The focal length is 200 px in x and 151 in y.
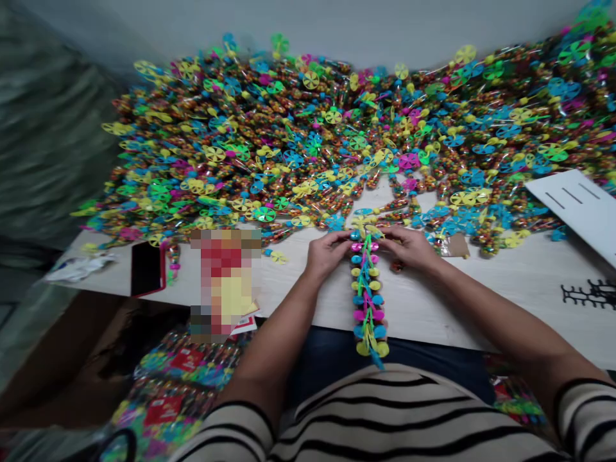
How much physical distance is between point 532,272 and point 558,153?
327mm

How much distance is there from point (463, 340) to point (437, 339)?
0.040 meters

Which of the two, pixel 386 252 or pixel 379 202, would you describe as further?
pixel 379 202

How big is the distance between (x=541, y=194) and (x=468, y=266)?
0.244m

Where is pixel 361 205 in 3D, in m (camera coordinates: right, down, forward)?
(0.123, -0.078, 0.450)

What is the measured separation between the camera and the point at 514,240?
13.02 inches

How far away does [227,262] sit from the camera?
55.4 cm

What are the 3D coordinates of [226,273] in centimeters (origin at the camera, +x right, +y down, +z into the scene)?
(-19.7, 14.0, 55.9)

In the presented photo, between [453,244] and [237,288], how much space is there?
20.53 inches

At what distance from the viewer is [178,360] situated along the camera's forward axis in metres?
0.728

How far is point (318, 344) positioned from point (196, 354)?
1.692 feet

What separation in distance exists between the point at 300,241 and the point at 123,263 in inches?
18.04

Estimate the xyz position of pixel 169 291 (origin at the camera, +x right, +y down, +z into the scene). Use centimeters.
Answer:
(-29.8, 17.6, 51.9)

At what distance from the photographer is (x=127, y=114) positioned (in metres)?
0.647

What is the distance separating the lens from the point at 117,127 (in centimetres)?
62.5

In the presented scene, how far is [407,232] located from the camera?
31.5 centimetres

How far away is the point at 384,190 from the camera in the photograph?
454mm

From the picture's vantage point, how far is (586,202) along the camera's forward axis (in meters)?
0.298

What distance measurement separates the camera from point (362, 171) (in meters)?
0.486
